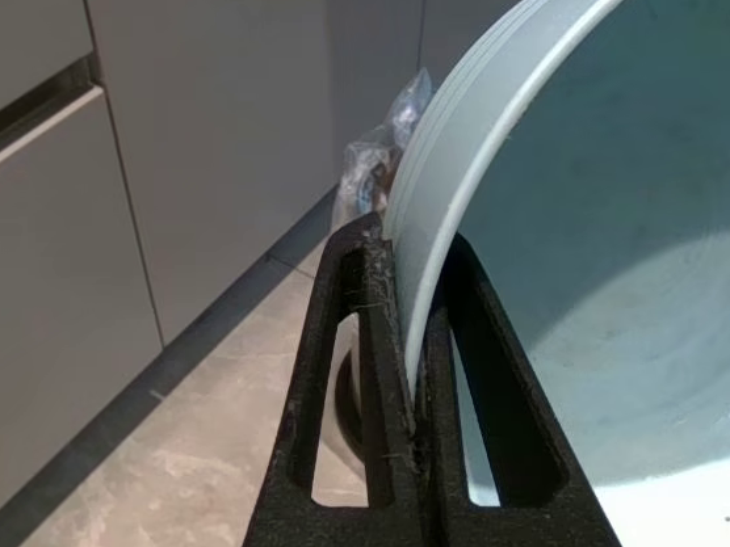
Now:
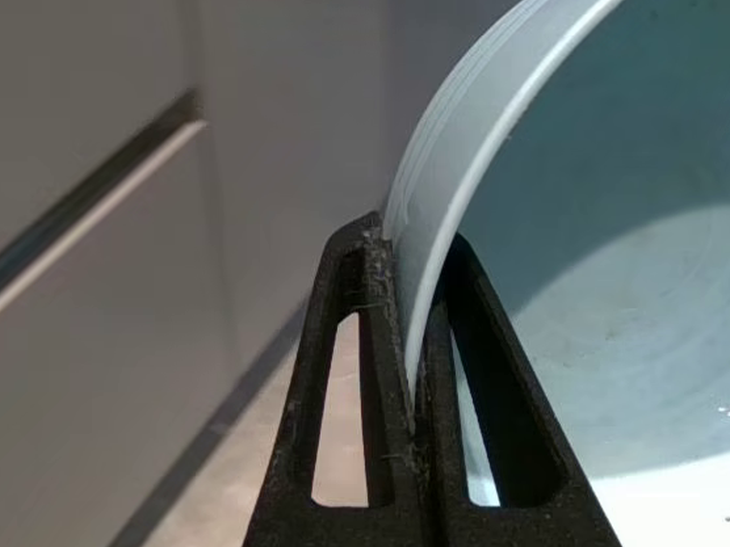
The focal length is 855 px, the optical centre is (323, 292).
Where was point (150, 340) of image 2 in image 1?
[52, 295]
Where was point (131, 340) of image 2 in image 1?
[30, 293]
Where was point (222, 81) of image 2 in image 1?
[122, 51]
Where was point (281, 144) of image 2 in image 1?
[201, 118]
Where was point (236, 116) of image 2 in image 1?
[142, 85]
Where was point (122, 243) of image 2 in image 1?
[12, 197]
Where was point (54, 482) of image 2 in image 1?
out of view
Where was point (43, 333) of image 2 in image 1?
out of view
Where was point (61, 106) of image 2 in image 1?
out of view
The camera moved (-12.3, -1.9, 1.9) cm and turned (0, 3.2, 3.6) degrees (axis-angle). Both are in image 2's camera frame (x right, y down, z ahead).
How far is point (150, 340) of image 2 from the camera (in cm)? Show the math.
Match in image 1: (52, 295)
Lens distortion: small
Corrected for the turn = (52, 295) rotated by (0, -3.2, -3.6) degrees = (-1, 314)
Shift in x = -1 - 150 = -151 px
Pixels from centre = -1 - 323 = -324 px
Depth = (focal length · move right - pixels from centre · move ahead) / shift = (855 · (-12.3) - (-324) · 1.9) / (-151) = (-10516.5 - (-615.6)) / (-151) = -9900.9 / (-151) = 65.6 cm
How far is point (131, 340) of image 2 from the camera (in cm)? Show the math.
Match in image 1: (30, 293)
Lens distortion: small
Corrected for the turn = (30, 293) rotated by (0, -3.2, -3.6) degrees = (-24, 313)
Shift in x = -24 - 131 = -155 px
Pixels from centre = -24 - 323 = -347 px
Depth = (focal length · move right - pixels from centre · move ahead) / shift = (855 · (-12.3) - (-347) · 1.9) / (-155) = (-10516.5 - (-659.3)) / (-155) = -9857.2 / (-155) = 63.6 cm
